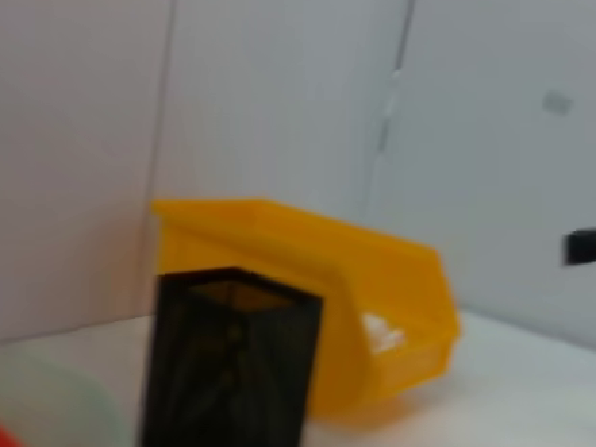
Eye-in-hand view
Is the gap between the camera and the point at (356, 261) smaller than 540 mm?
No.

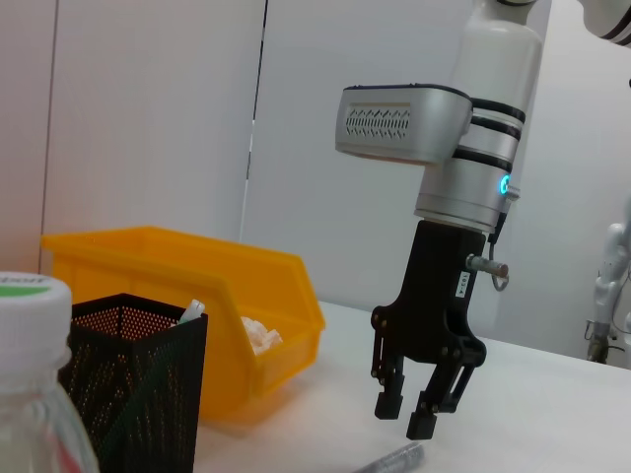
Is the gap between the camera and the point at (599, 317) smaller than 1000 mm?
No.

